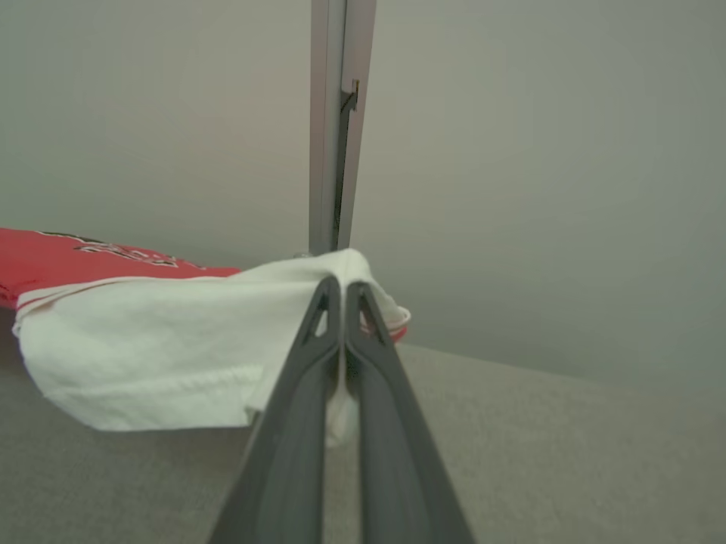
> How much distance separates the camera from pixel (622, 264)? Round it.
About 0.51 m.
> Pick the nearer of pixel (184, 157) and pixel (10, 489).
Pixel (10, 489).
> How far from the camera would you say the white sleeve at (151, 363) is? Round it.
About 0.14 m.
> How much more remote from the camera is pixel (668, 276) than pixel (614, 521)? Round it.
About 0.27 m.
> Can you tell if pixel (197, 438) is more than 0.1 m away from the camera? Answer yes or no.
Yes.
